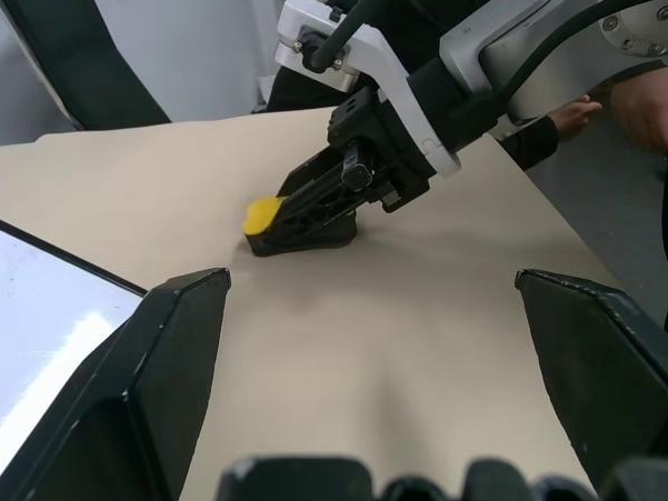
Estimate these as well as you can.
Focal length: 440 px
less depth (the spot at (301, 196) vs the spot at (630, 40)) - the spot at (630, 40)
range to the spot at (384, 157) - 234 millimetres
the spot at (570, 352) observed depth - 79 millimetres
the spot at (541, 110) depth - 211 millimetres
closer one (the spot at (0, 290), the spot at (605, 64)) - the spot at (0, 290)
